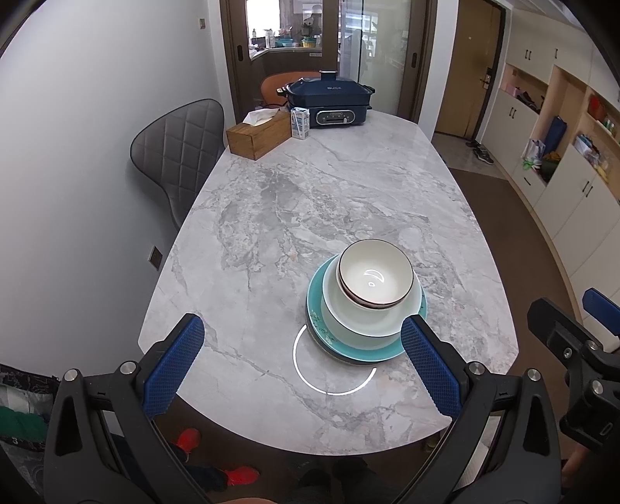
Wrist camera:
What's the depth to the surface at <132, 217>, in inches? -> 32.8in or so.
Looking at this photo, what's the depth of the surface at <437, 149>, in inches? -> About 93.7in.
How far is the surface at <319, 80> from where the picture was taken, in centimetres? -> About 75.2cm.
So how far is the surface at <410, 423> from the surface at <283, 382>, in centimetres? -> Estimated: 23.1cm.
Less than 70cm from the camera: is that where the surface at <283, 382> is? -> yes
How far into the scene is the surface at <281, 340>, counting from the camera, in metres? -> Roughly 0.394m.
